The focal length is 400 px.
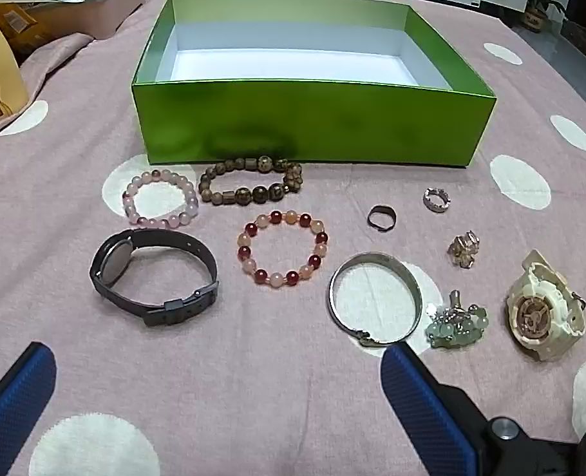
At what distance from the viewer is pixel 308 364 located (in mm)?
211

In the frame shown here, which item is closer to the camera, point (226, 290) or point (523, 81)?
point (226, 290)

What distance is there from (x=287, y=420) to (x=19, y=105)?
1.289 feet

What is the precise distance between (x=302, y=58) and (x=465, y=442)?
0.42 metres

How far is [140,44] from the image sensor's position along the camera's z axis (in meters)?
0.43

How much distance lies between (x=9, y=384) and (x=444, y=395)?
10.5 cm

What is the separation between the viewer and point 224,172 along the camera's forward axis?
11.51 inches

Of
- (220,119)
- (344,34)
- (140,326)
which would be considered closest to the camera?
(140,326)

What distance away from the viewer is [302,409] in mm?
194

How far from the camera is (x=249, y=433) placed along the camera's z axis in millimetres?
183

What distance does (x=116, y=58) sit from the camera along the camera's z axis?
0.41 metres

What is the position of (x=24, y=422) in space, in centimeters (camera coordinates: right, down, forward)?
(-6.5, 4.8, 7.5)

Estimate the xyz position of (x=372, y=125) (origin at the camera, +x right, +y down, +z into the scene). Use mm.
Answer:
(61, -83, 284)

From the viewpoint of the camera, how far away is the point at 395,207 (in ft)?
0.95

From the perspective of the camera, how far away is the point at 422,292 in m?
0.25

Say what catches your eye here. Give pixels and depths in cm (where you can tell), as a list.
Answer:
- black watch (152, 277): 23.1 cm
- small gold ornament (464, 248): 25.6 cm
- green box (313, 122): 27.7 cm
- pink bead bracelet (160, 200)
- dark ring (381, 217)
- green jade charm (458, 325): 22.4 cm

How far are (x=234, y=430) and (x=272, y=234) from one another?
129 millimetres

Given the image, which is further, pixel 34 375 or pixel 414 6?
pixel 414 6
